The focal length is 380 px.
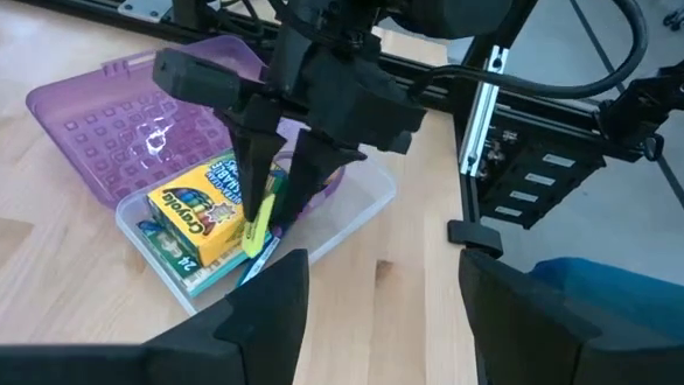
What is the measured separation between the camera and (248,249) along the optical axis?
0.30 meters

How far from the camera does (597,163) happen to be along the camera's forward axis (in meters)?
0.54

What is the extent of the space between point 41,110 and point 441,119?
1.422 ft

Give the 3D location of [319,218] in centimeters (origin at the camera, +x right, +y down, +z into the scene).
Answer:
(-2.1, 2.5, 35.6)

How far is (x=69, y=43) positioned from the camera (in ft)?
1.48

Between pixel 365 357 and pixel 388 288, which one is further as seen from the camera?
pixel 388 288

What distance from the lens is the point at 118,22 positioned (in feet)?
1.59

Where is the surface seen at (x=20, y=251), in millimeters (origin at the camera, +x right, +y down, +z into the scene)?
(-244, 45, 289)

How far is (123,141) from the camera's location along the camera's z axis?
0.36 meters

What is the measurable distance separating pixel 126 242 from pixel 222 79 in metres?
0.18

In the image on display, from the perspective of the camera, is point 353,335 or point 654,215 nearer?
point 353,335

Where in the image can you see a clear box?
(349,216)

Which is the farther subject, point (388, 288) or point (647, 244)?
point (647, 244)

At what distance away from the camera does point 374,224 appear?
37.5 centimetres

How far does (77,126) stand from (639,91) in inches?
25.39

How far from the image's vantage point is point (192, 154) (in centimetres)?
37.4

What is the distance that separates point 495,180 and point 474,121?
182mm

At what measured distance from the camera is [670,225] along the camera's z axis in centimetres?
186.3

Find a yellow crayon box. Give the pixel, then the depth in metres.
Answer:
(197, 216), 0.290 metres
